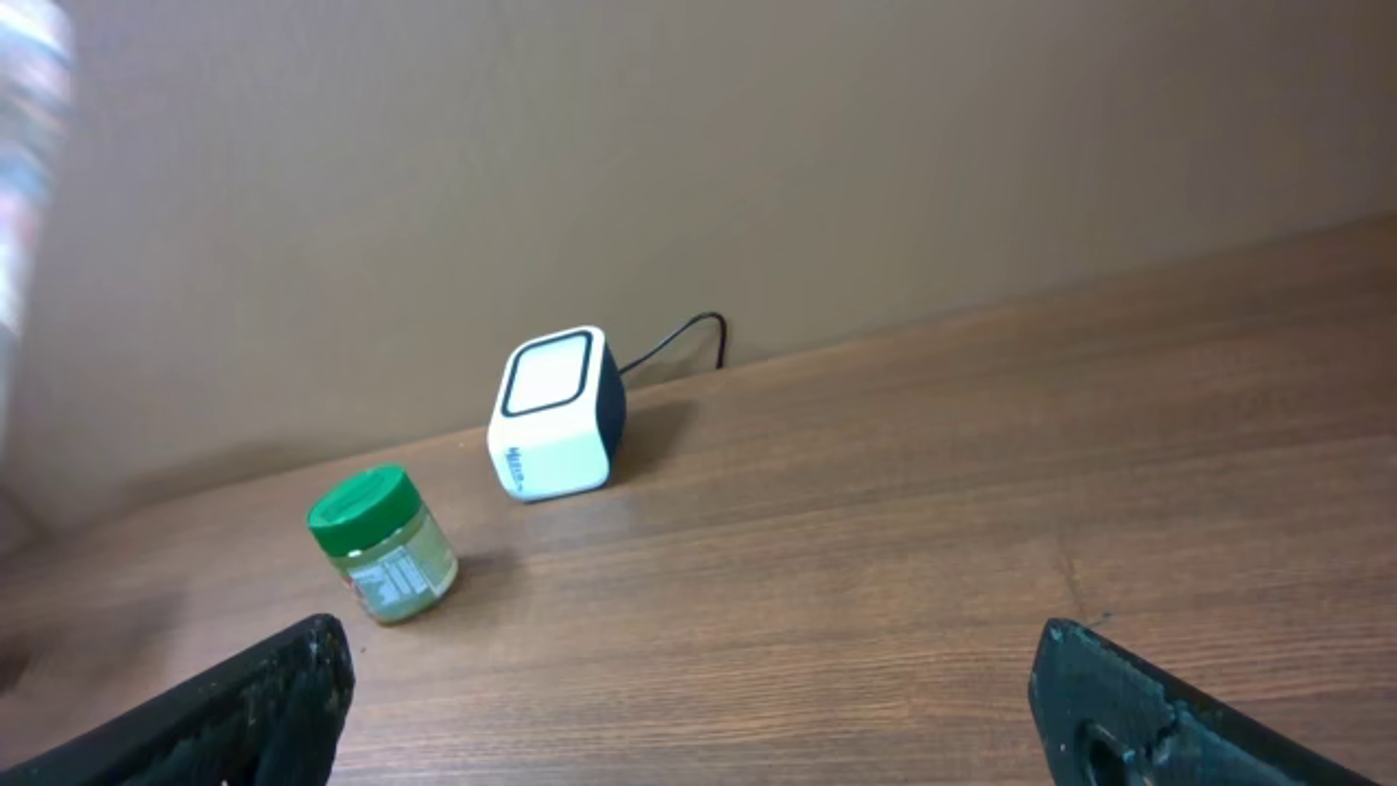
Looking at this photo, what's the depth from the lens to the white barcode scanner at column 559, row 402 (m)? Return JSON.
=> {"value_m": 0.524}
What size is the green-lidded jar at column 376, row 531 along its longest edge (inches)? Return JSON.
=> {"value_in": 3.9}
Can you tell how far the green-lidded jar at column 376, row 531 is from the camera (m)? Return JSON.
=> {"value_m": 0.428}
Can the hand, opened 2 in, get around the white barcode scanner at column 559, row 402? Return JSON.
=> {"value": false}
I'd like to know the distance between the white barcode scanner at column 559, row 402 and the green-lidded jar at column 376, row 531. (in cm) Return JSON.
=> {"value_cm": 15.4}
